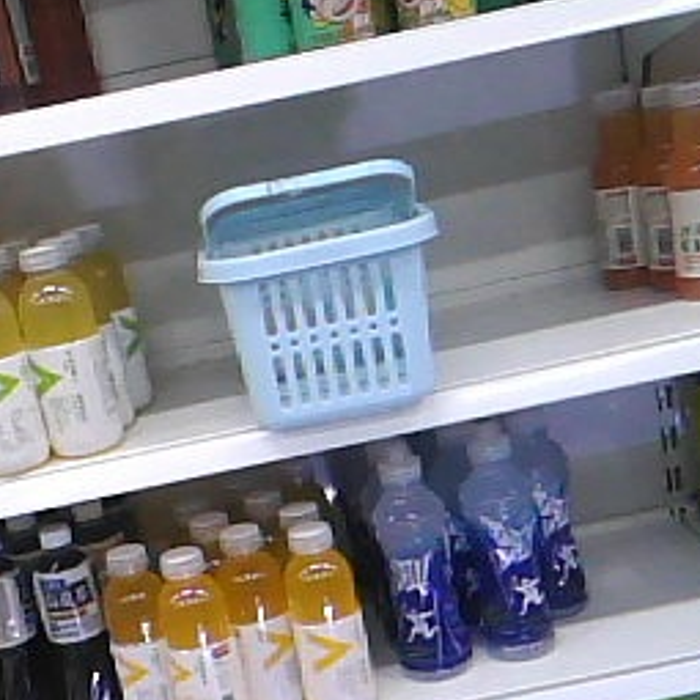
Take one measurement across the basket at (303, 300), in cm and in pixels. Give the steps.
True span ≈ 16.1 cm
Edge pixels: (228, 315), (425, 276)
Span in the image = sqrt((425 - 228)^2 + (315 - 276)^2) = 201 px
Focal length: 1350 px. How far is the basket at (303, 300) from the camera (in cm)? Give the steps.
Depth = focal length * true span / span in the image = 1350 * 16.1 / 201 = 108.1 cm
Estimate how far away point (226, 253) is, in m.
1.14
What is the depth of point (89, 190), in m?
1.44
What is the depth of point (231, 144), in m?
1.44
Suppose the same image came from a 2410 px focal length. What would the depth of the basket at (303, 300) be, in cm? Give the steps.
Depth = focal length * true span / span in the image = 2410 * 16.1 / 201 = 193.0 cm
